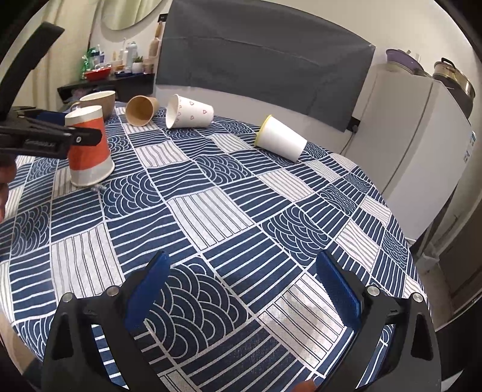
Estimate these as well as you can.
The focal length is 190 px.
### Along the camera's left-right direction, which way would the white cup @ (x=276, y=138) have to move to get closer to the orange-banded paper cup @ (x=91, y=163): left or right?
left

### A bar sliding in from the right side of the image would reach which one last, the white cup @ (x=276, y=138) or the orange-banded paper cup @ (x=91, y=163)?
the orange-banded paper cup

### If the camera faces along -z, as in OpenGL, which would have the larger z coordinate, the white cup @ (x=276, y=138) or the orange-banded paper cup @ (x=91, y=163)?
the orange-banded paper cup

